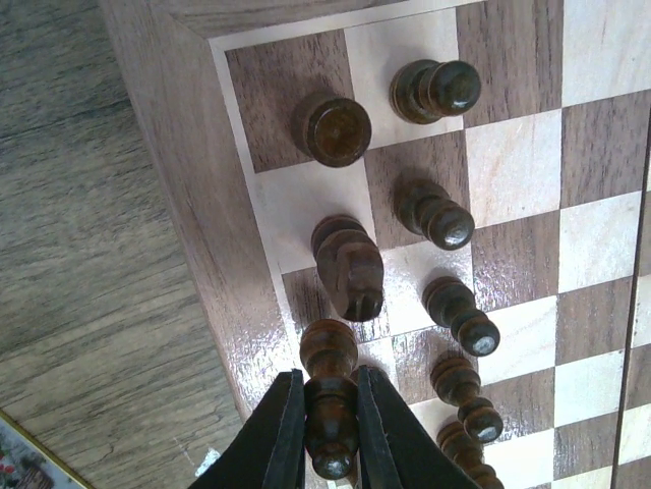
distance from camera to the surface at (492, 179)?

4.7 in.

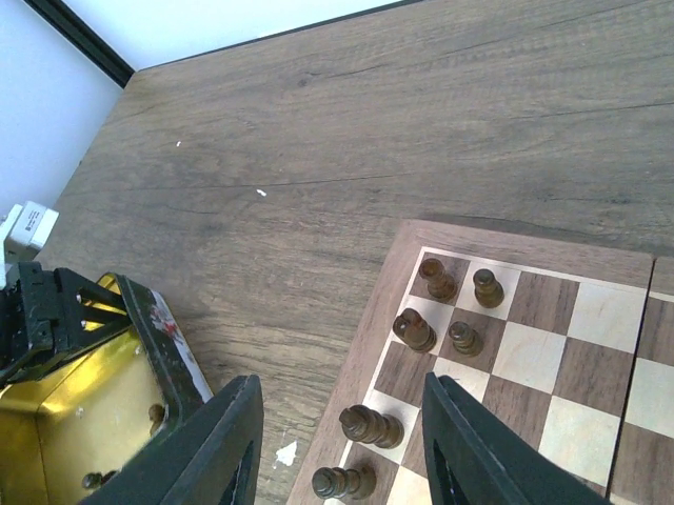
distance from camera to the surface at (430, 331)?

9.0 in.

